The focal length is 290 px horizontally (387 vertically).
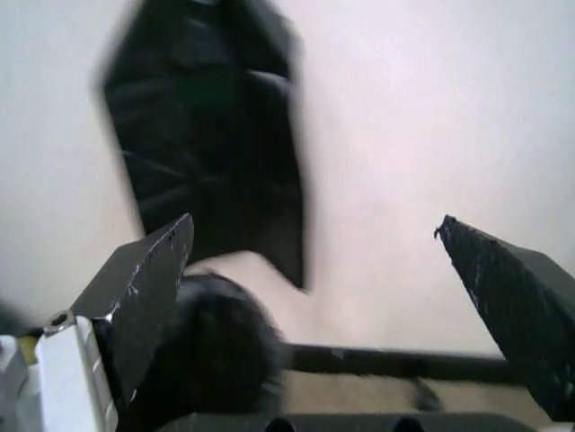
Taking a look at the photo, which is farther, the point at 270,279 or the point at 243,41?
the point at 270,279

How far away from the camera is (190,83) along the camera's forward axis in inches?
16.04

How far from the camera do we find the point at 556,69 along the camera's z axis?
354mm

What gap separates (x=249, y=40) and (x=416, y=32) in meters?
0.209

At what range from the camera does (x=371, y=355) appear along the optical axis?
1.815ft

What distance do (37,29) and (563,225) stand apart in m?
0.798

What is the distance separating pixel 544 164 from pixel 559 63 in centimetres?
9.7

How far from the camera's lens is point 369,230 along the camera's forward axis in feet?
1.529

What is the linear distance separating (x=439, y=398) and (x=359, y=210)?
0.306 m

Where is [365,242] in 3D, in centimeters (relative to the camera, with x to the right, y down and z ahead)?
(13.3, 3.0, 47.4)

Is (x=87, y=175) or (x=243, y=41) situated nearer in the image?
(x=243, y=41)

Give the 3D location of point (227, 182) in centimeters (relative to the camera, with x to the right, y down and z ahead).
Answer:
(-8.9, -4.2, 46.9)

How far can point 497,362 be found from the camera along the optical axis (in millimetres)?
524

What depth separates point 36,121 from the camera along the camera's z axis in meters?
0.483

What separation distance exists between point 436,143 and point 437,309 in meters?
0.221

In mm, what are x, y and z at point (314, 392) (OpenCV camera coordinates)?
(61, 251, 556)

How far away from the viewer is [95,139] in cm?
48.0

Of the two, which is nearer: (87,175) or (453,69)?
(453,69)

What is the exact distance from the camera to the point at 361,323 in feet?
1.750

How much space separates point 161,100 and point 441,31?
1.226ft

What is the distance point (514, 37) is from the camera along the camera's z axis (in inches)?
13.74
